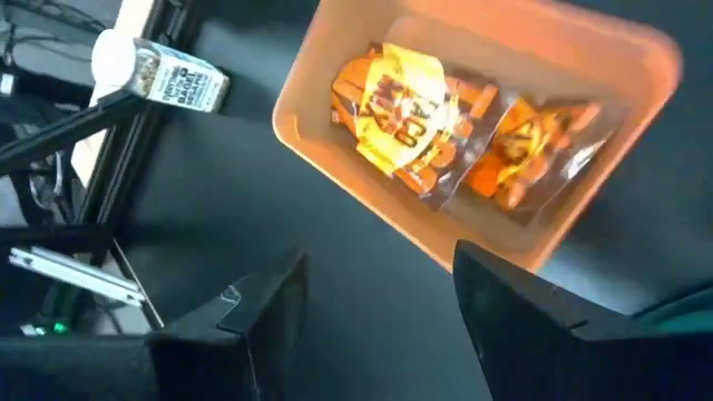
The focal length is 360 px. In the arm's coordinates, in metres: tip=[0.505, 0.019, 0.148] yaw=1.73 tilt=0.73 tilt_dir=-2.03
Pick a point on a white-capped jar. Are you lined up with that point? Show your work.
White-capped jar: at (156, 72)
Spot straight below the gripper: (499, 237)
Error right in the image: about -0.266 m
Error up in the image: about 0.136 m
Image right, in the arm's axes = (cos(yaw), sin(yaw)) = (cos(1.73), sin(1.73)) = (-0.159, 0.987)
Image up, in the arm's axes = (-sin(yaw), cos(yaw)) = (-0.987, -0.159)
Move = error right * image right + error up * image up = -0.266 * (-0.159, 0.987) + 0.136 * (-0.987, -0.159) = (-0.092, -0.284) m
Target = tip + move = (0.505, 0.019) + (-0.092, -0.284) = (0.413, -0.265) m
Distance to move = sqrt((-0.092)^2 + (-0.284)^2) = 0.299 m
Lined up (within 0.02 m)? 0.299 >= 0.02, so no
